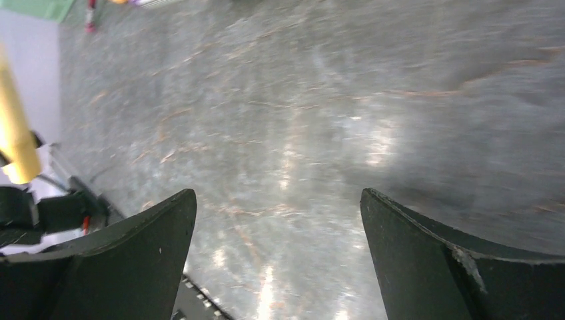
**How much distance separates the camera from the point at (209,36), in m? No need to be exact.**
About 0.25 m

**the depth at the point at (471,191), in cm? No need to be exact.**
About 13 cm

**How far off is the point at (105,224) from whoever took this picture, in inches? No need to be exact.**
About 18 in

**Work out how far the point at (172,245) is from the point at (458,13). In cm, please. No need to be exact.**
About 16 cm

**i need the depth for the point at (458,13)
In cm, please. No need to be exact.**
About 13 cm

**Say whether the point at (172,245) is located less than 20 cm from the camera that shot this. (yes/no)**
Yes

